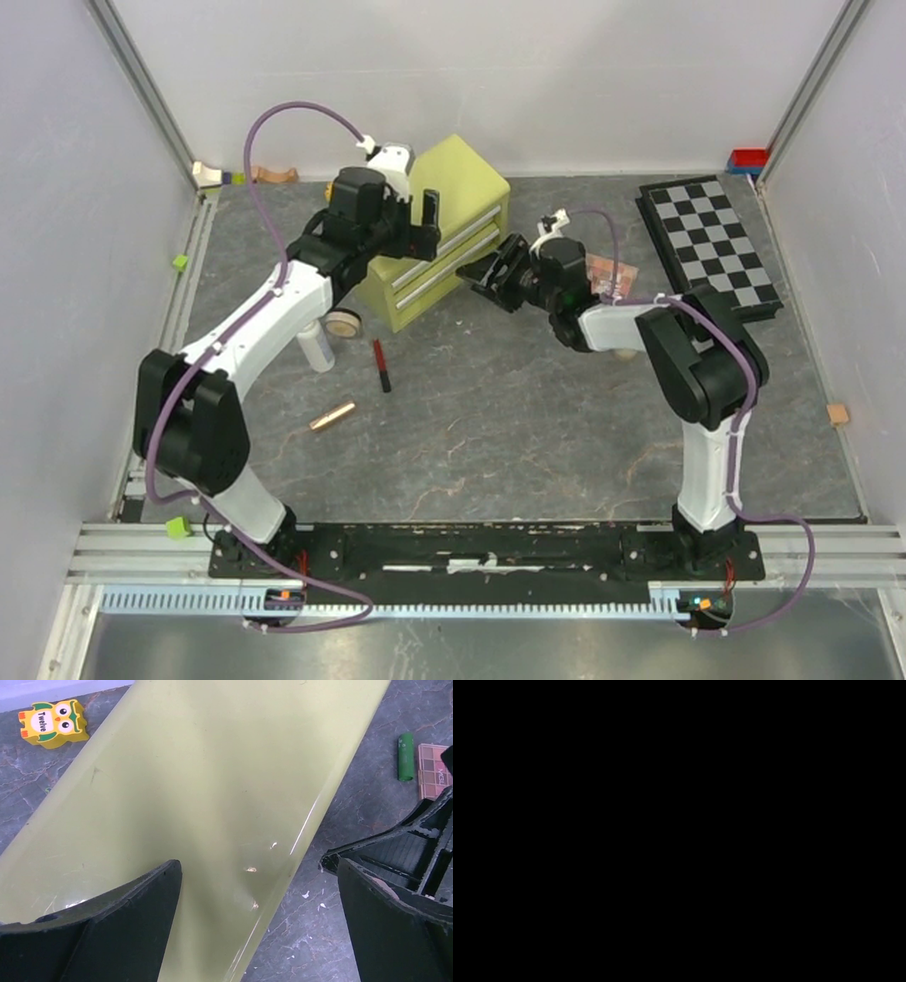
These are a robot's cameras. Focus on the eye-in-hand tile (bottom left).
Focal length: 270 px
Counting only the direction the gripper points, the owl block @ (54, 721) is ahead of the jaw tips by 24cm.
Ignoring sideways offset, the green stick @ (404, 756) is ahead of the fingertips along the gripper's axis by 24cm.
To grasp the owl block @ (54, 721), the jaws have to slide left.
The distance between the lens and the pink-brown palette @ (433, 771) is 39cm.
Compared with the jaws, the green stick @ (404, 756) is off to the right.
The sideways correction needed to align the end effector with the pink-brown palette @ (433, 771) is 25cm right.
